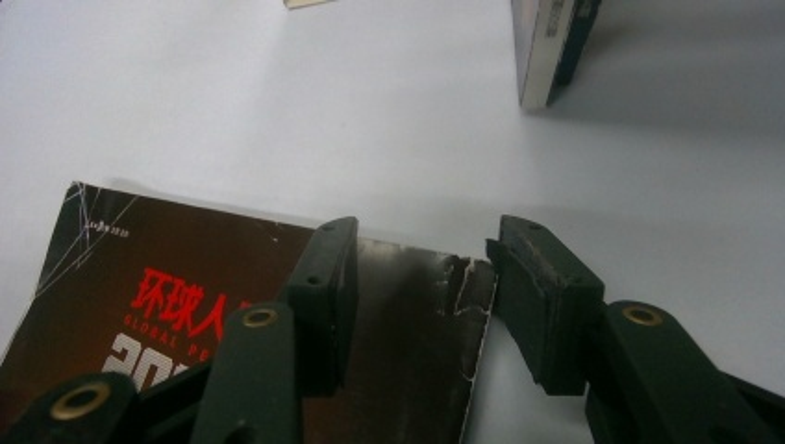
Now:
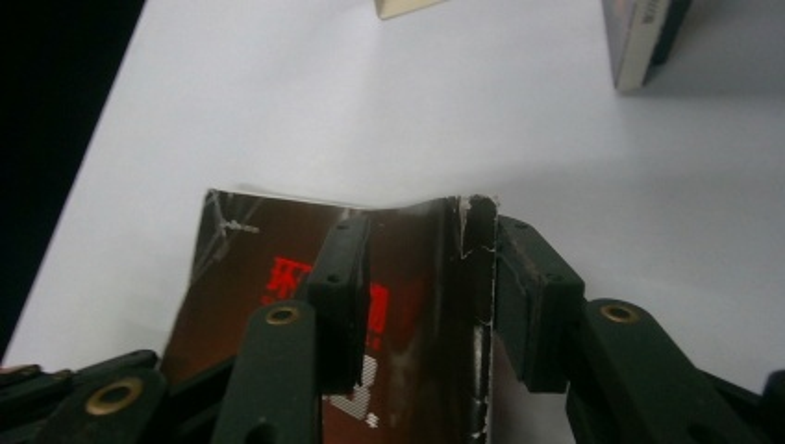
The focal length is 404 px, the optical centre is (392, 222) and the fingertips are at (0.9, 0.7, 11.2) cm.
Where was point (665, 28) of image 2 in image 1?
[567, 44]
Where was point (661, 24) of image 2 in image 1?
[564, 40]
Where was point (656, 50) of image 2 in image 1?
[559, 69]
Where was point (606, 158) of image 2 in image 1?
[508, 181]
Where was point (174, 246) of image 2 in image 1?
[24, 250]
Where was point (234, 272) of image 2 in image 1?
[94, 284]
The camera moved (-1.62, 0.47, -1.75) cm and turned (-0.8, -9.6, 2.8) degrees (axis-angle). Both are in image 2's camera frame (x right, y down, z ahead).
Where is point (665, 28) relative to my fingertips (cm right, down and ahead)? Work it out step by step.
In image 1: (567, 44)
Lens distortion: small, but the point shifts too little to triangulate reliably
Depth ~ 11.2 cm
Right of the camera ~ 7.7 cm
Down from the camera ~ -5.5 cm
From the fingertips = (right, down, depth) - fingertips = (7.7, -5.5, 11.2) - (0.9, 0.7, 11.2) = (6.8, -6.2, 0.0) cm
Between the fingers? no
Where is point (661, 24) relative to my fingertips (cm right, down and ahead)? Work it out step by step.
In image 1: (564, 40)
Lens distortion: small, but the point shifts too little to triangulate reliably
Depth ~ 10.7 cm
Right of the camera = (x - centre x) * depth / focal length = (661 - 392) * 10.7 / 404 = 7.1 cm
Down from the camera = (y - centre y) * depth / focal length = (24 - 222) * 10.7 / 404 = -5.2 cm
From the fingertips = (right, down, depth) - fingertips = (7.1, -5.2, 10.7) - (0.9, 0.7, 11.2) = (6.2, -5.9, -0.5) cm
Between the fingers? no
